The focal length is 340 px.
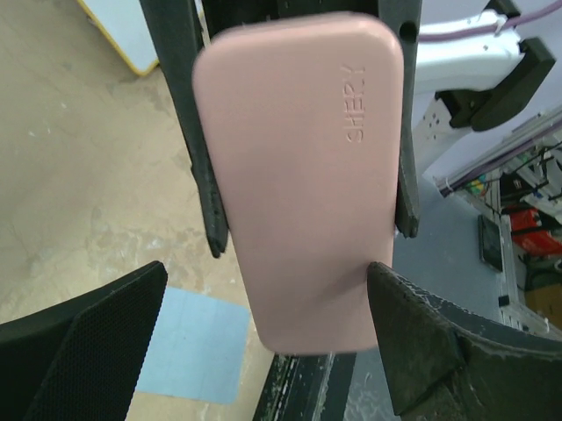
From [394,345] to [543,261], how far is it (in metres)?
3.04

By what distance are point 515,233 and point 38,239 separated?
2558 mm

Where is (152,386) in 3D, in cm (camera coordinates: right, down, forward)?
(-16.7, 21.7, 42.5)

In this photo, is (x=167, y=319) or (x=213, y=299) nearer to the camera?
(x=167, y=319)

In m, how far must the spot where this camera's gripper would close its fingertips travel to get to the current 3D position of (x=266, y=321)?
0.04

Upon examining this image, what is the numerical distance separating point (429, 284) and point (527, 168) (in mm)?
864

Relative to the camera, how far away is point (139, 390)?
416 millimetres

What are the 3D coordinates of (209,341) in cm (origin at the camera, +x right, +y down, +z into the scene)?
(-10.8, 18.2, 48.3)

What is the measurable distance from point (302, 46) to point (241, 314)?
1.559 ft

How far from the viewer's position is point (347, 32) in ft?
0.33

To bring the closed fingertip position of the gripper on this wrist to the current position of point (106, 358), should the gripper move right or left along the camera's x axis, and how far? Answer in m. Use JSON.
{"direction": "left", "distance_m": 0.043}

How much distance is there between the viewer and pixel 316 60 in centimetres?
10.3

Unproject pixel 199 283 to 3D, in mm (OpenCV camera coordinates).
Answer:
(-129, 106, 513)

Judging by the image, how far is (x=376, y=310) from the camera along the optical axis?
136 mm

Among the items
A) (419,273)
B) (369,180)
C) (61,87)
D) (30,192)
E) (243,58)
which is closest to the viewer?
(243,58)

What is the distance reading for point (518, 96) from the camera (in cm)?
36.2

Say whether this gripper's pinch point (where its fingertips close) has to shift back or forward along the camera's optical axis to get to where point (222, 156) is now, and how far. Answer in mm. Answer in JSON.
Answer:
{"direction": "back", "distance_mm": 27}

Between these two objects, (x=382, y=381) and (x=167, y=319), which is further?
(x=382, y=381)

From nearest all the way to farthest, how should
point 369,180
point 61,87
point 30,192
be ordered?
point 369,180, point 30,192, point 61,87

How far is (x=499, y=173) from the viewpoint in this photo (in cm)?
98.3

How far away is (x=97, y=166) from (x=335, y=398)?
0.51 m

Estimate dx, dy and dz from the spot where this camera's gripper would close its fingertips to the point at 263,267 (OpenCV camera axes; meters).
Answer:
(-0.001, -0.001, 0.005)

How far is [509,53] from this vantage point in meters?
0.32

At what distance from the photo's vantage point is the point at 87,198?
1.597 feet

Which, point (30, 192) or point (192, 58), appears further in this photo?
point (30, 192)

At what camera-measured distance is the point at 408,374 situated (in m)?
0.10

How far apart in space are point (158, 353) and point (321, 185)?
413 mm
